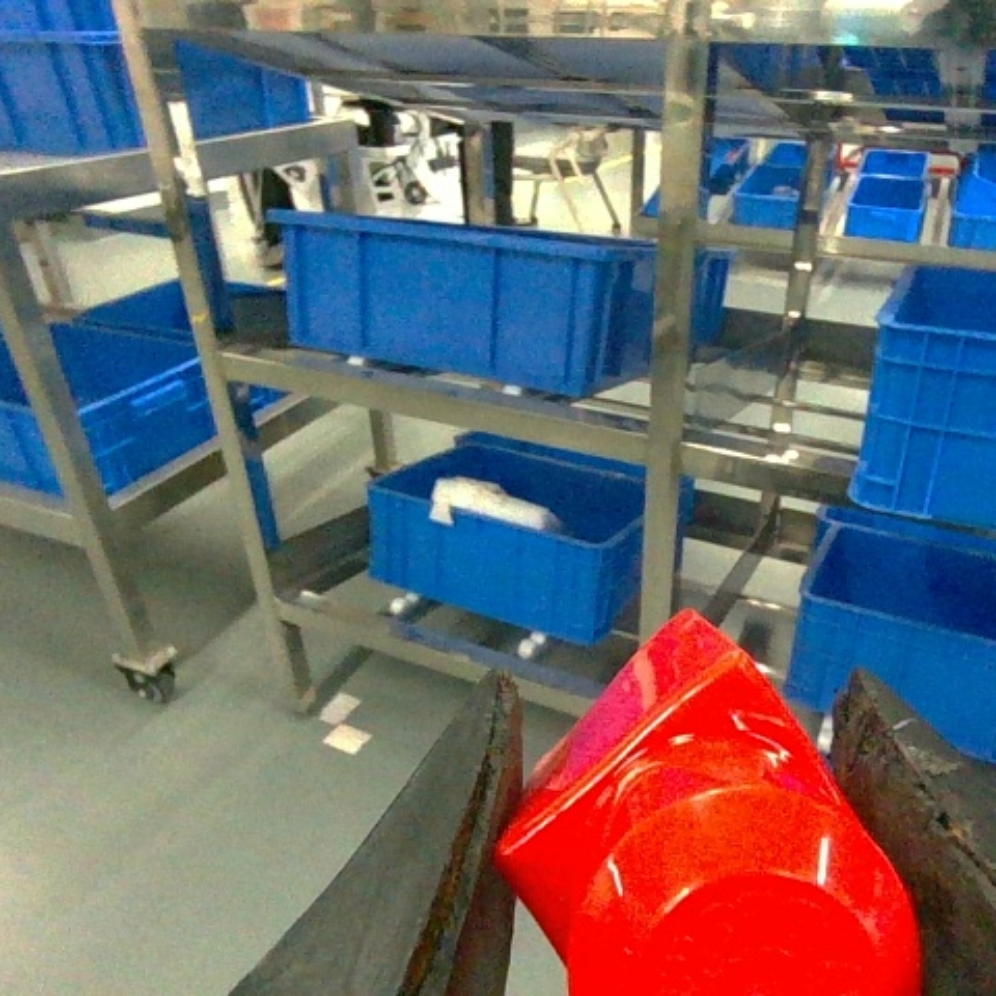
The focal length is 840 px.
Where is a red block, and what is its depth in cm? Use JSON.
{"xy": [708, 860], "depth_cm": 6.7}
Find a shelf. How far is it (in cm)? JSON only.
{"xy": [675, 312], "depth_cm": 83.9}
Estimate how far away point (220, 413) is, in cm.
117.1
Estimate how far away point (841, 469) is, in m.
0.86
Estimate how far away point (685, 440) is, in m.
0.91
